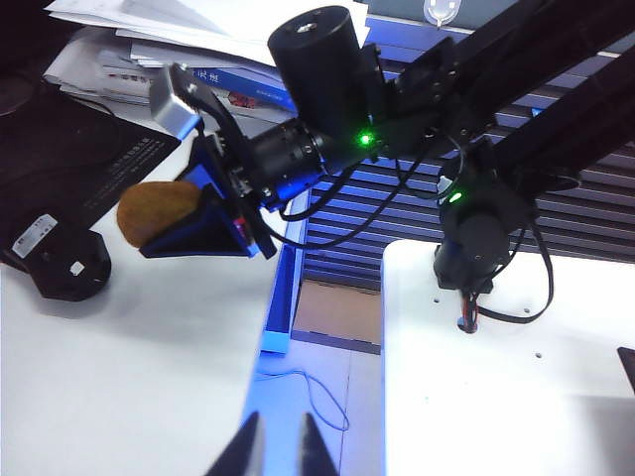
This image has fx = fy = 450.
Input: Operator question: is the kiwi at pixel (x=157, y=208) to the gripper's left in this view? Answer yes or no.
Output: yes
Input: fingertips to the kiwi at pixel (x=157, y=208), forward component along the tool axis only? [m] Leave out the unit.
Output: 0.242
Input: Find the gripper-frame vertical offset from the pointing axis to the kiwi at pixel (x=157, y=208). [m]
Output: down by 0.065
